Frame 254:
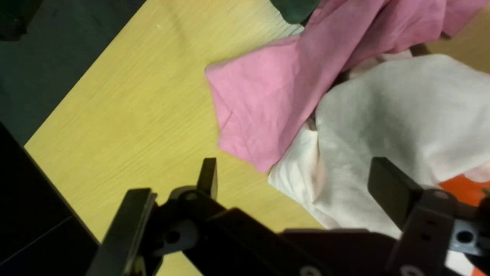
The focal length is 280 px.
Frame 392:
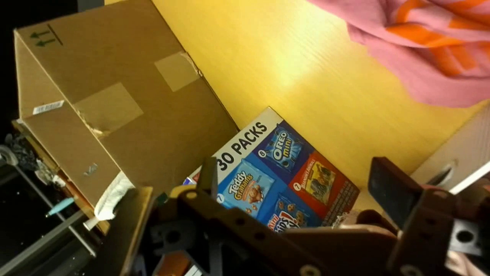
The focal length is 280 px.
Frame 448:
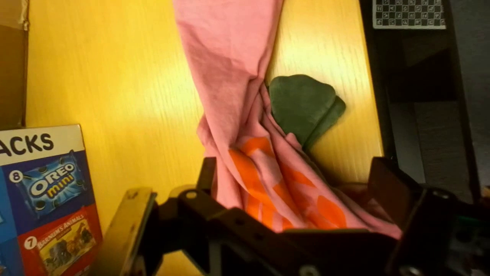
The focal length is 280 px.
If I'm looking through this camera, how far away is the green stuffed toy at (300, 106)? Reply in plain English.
29.1 cm.
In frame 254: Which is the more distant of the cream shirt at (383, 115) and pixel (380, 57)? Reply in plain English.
pixel (380, 57)
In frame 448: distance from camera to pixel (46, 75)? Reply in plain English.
Roughly 43.1 cm from the viewpoint.
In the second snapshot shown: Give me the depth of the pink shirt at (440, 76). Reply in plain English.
Close to 28.5 cm.
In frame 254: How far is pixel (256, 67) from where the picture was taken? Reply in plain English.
Approximately 28.9 cm.
